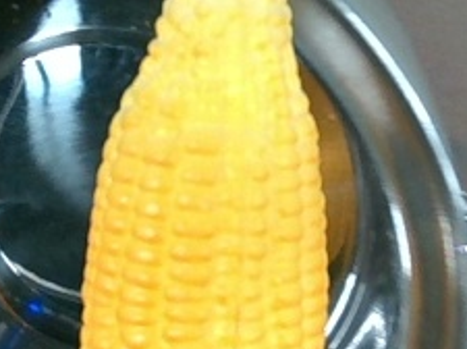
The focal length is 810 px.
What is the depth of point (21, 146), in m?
0.31
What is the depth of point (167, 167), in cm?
13.6
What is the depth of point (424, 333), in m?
0.18
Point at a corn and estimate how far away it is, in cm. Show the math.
Position in the image: (206, 269)
Opposite edges: (83, 281), (326, 295)
Size in pixels = √((326 − 83)² + (295 − 281)²) = 243 px
Real size ≈ 4.3 cm
Depth = focal length × real size / size in pixels = 810 × 4.3 / 243 = 14.3 cm
